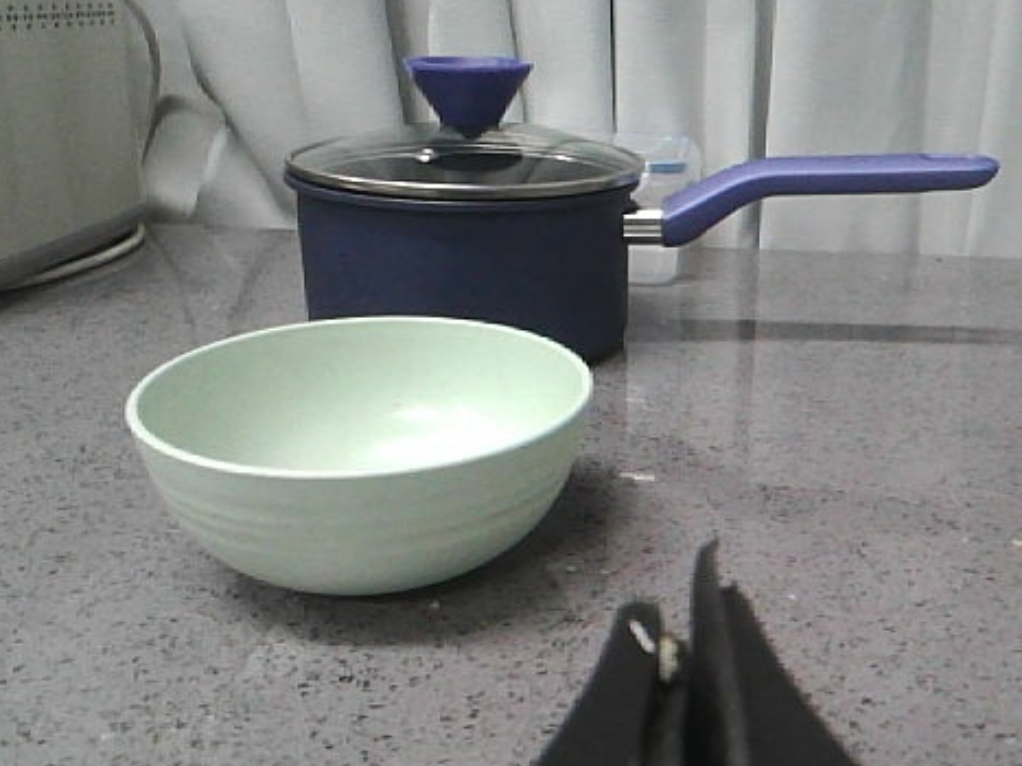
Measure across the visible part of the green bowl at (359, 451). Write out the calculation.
Real size ~ 11.7 cm
Opposite edges: (141, 457), (576, 457)
Apparent size = 576 - 141 = 435 px
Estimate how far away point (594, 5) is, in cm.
72.5
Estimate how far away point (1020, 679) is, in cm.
28.9
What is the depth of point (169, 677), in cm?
28.2
